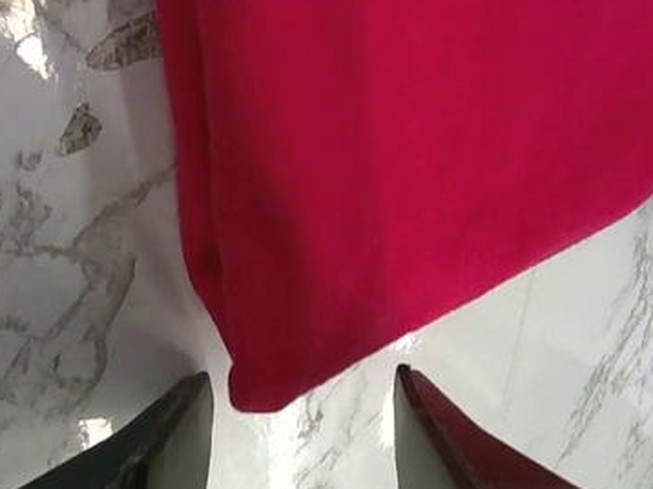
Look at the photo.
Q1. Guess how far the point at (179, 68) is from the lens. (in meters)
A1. 0.112 m.

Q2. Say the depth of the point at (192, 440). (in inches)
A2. 4.7 in.

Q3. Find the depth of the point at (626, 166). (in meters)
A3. 0.180 m.

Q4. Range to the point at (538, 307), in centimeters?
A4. 22.7 cm.

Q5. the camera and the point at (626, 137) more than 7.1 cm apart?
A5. Yes.

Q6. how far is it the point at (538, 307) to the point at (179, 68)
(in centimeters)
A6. 15.3 cm.

